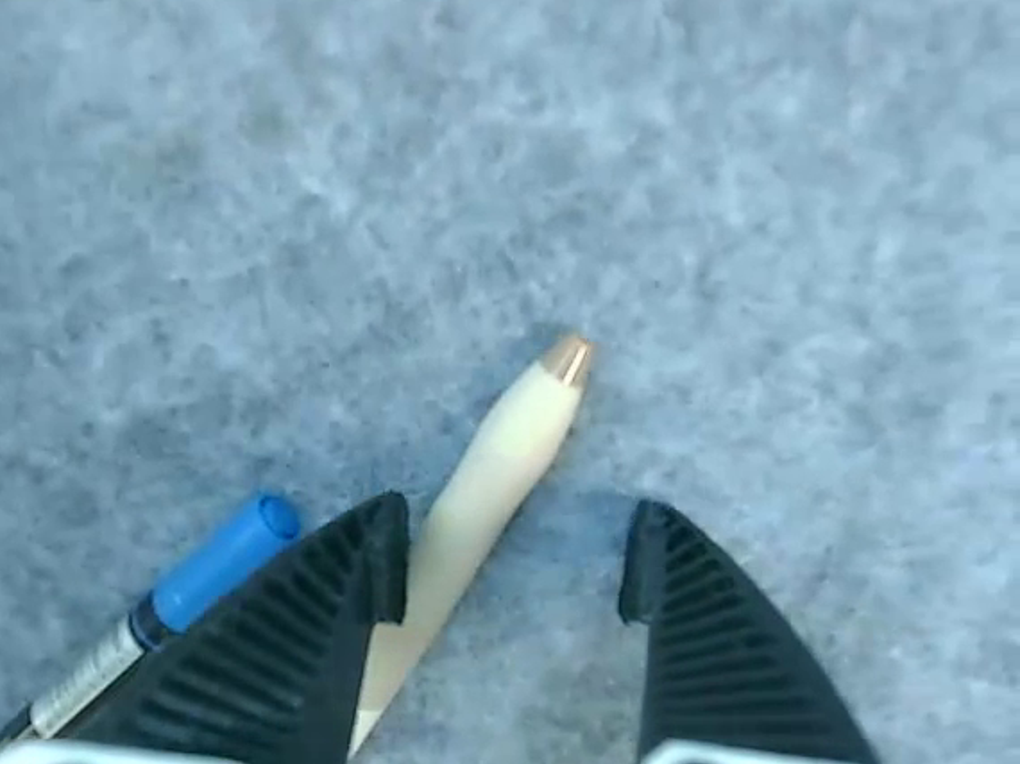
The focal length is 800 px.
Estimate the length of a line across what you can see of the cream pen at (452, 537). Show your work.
Real size ≈ 1.1 cm
Opposite edges: (426, 519), (485, 559)
Apparent size = √((485 - 426)² + (559 - 519)²) = 71 px
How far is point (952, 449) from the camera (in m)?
0.11
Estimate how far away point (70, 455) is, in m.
0.13
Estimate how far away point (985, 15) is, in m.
0.10
